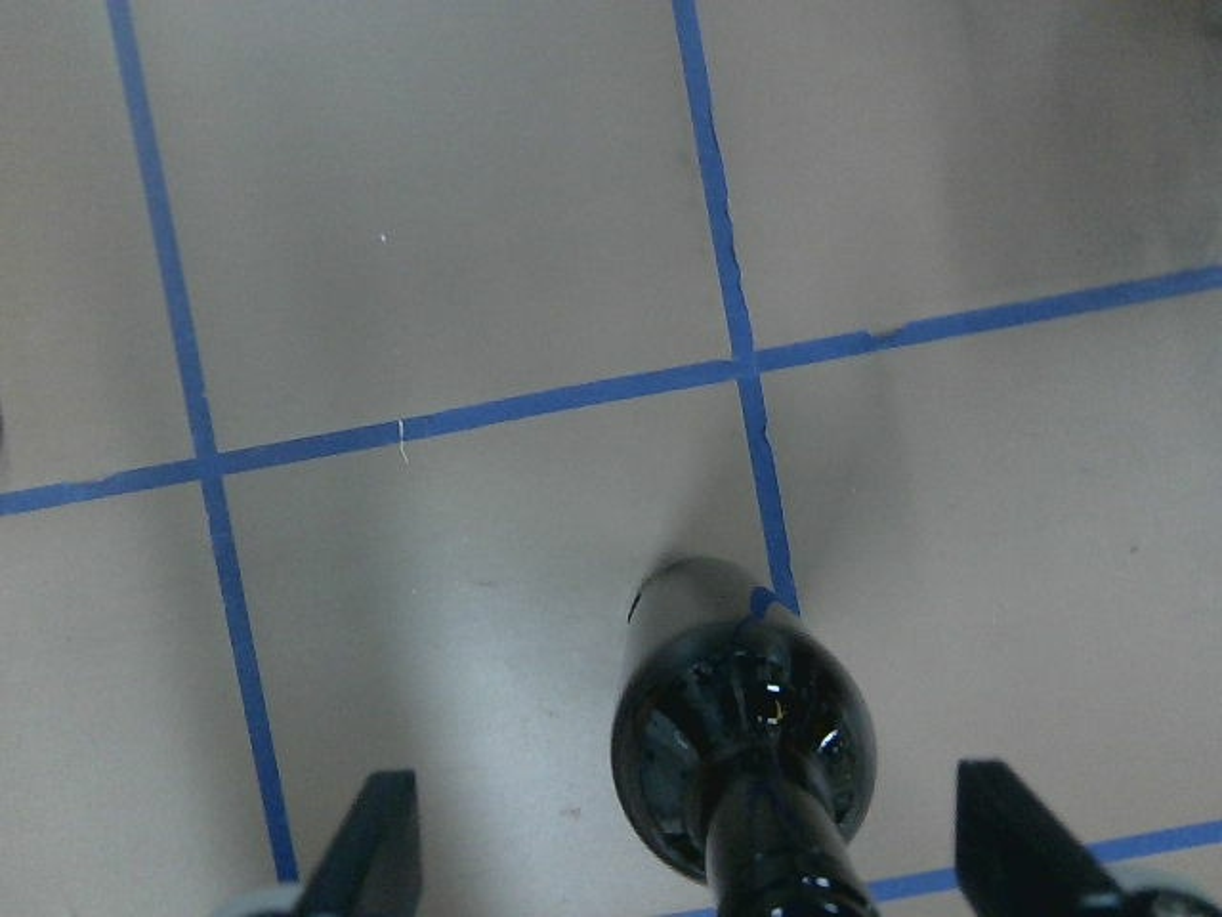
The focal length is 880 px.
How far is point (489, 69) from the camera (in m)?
0.381
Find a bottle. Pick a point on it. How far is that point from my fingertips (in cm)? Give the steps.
Where the fingertips would meet: at (682, 784), depth ≈ 16.0 cm
Bottle: at (739, 734), depth ≈ 21.6 cm
Forward = object depth − fingertip depth = 21.6 − 16.0 = 5.6 cm
Right of the fingertips ≈ 1.8 cm
Down from the fingertips ≈ 0.9 cm
Straight-line distance = √(forward² + right² + down²) = √(5.6² + 1.8² + 0.9²) = 6.0 cm
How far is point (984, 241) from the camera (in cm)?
38.0
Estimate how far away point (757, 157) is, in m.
0.380
